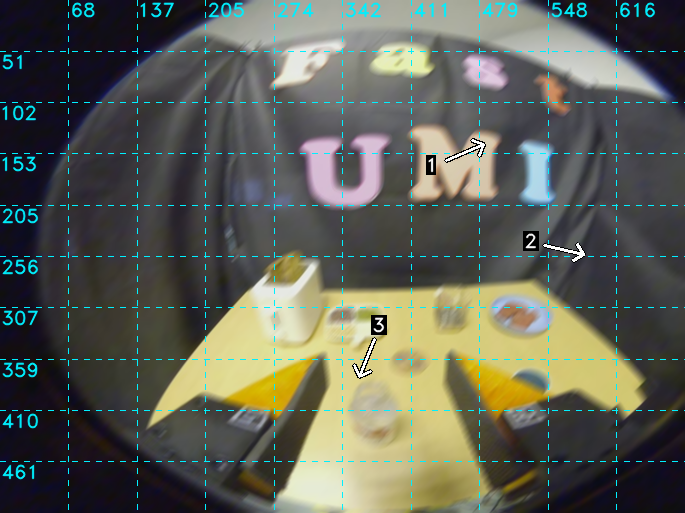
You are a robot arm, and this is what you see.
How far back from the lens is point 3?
~0.434 m
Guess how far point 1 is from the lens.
~0.689 m
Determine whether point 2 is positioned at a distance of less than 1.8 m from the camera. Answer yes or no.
Yes
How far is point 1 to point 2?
~0.814 m
